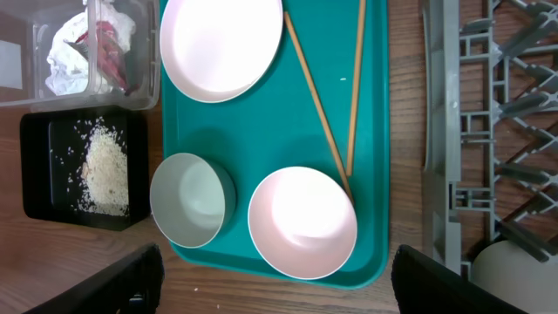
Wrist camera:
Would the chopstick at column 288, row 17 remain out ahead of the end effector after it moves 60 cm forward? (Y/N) N
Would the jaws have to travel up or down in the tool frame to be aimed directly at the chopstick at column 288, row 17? In the gripper's frame, the vertical direction toward the chopstick at column 288, row 17 is up.
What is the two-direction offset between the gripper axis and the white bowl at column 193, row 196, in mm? Move the gripper 121 mm left and 150 mm down.
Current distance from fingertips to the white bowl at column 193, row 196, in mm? 333 mm away.
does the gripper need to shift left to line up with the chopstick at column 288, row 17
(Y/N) N
